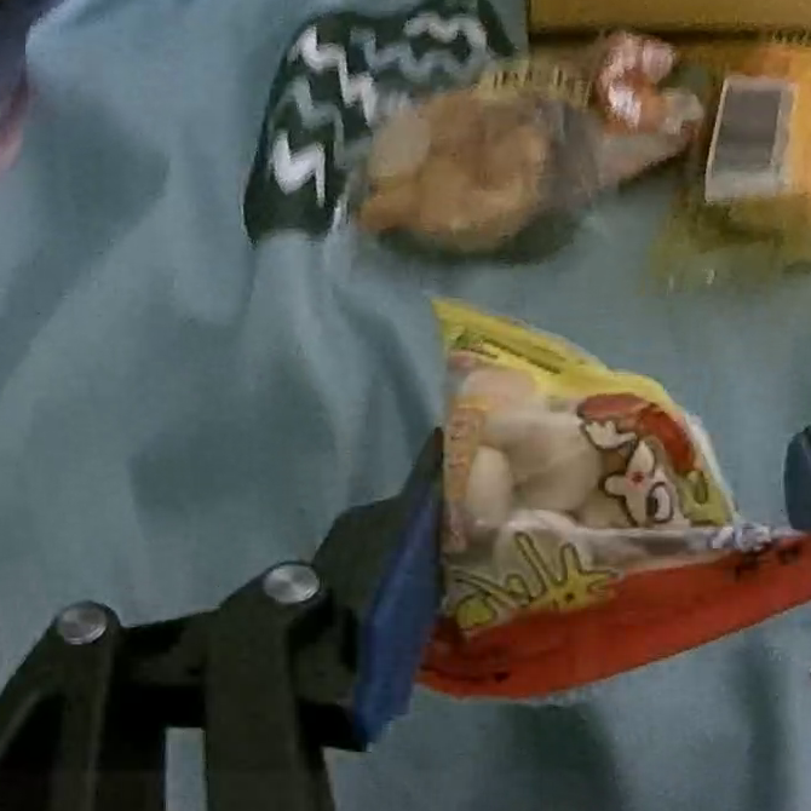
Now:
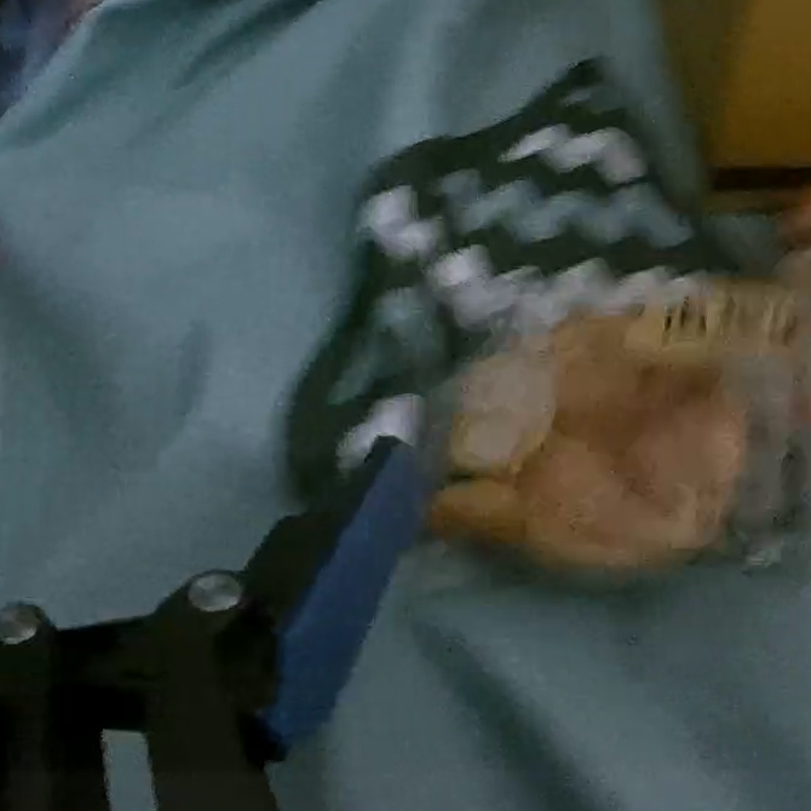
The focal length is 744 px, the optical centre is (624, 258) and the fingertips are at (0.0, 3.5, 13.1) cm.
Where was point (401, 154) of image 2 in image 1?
[329, 24]
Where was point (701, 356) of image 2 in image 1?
[516, 99]
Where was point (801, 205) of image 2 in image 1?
[585, 50]
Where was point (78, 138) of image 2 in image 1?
[101, 27]
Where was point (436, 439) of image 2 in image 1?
[357, 171]
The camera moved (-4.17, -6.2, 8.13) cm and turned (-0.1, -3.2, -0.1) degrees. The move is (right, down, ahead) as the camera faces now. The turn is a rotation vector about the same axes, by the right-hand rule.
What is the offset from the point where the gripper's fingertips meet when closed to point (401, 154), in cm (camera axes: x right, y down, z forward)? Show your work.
Match in image 1: (329, 24)
Lens distortion: too large to triangulate
Estimated depth ≈ 18.1 cm
Right of the camera ≈ -5.6 cm
Down from the camera ≈ -2.6 cm
From the fingertips = (right, down, depth) - fingertips = (-5.6, -2.6, 18.1) - (0.0, 3.5, 13.1) = (-5.6, -6.1, 5.0) cm
Between the fingers? no
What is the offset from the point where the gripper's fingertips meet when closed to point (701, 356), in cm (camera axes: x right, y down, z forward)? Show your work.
Match in image 1: (516, 99)
Lens distortion: small
Without the rotation = (516, 99) rotated by (0.1, 3.2, 0.1) degrees = (558, 99)
Parallax in y = 99 - 356 = -257 px
Pixels from centre = 99 - 258 = -159 px
Depth = (focal length · move down - pixels from centre · move ahead) / parallax = (744 · (-6.2) - (-159) · 8.13) / (-257) = (-4612.8 - (-1292.67)) / (-257) = -3320.13 / (-257) = 12.9 cm
Right of the camera = (x - centre x) · depth / focal length = (701 - 624) · 12.9 / 744 = 1.3 cm
Down from the camera = (y - centre y) · depth / focal length = (356 - 258) · 12.9 / 744 = 1.7 cm
From the fingertips = (right, down, depth) - fingertips = (1.3, 1.7, 12.9) - (0.0, 3.5, 13.1) = (1.3, -1.8, -0.2) cm
Between the fingers? maybe
